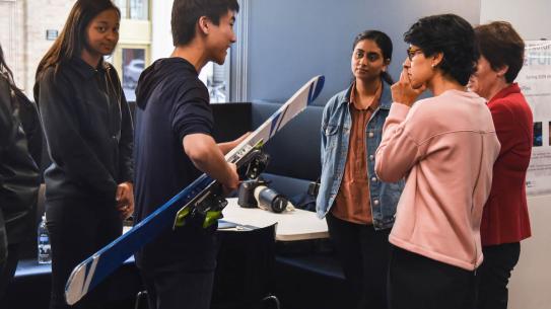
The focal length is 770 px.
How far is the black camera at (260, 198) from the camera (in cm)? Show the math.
Edge pixels: (238, 193), (289, 202)
Real size ≈ 25.4 cm
Size in pixels = sqrt((289 - 238)^2 + (202 - 193)^2) = 52 px
Distance from the camera = focal length * real size / size in pixels = 770 * 25.4 / 52 = 376.1 cm
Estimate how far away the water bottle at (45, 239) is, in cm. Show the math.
Edge pixels: (44, 215), (44, 264)
Real size ≈ 23.5 cm
Size in pixels = 264 - 215 = 49 px
Distance from the camera = focal length * real size / size in pixels = 770 * 23.5 / 49 = 369.3 cm
